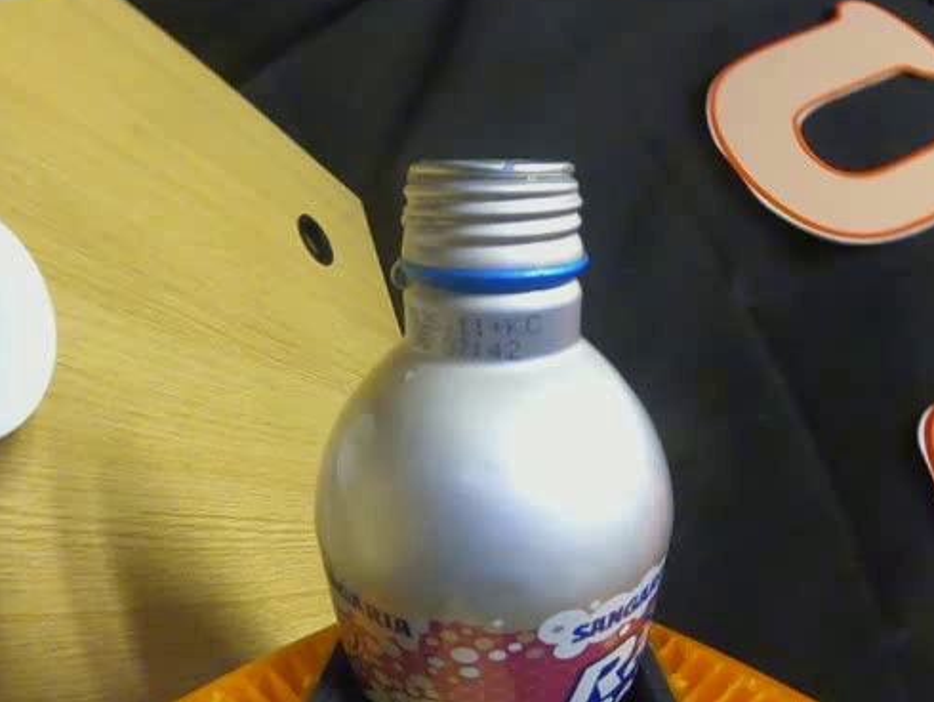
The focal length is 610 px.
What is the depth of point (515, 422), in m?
0.08
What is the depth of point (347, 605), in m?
0.09
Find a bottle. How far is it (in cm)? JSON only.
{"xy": [496, 474], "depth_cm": 8.2}
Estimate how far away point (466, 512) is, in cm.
8.1
